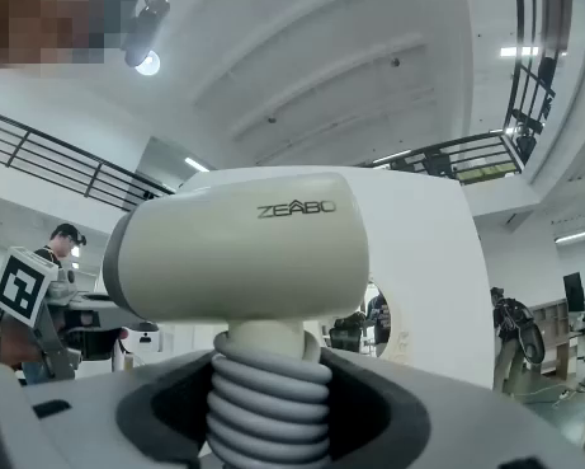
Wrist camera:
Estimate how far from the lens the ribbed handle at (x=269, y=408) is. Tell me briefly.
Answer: Close to 0.06 m.
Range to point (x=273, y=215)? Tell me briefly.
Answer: About 0.08 m.
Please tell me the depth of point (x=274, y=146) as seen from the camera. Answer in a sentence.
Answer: The depth is 5.58 m.
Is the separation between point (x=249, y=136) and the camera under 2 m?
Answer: no
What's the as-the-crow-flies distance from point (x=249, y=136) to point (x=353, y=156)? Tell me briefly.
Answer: Around 3.18 m, point to point.
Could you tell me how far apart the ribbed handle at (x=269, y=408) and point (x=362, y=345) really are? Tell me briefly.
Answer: 1.22 m
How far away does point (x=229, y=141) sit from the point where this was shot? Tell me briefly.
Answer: Maybe 5.31 m.
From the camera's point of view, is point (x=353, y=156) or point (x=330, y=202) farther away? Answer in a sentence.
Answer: Point (x=353, y=156) is deeper.
